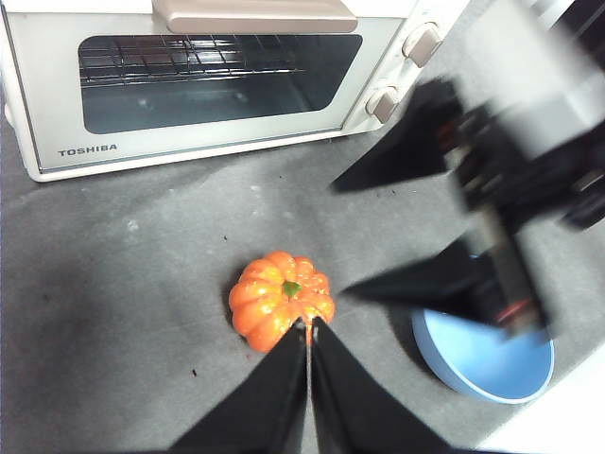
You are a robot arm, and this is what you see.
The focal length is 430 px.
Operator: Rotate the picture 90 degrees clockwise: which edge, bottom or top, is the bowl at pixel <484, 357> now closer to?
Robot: bottom
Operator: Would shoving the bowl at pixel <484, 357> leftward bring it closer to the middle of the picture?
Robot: yes
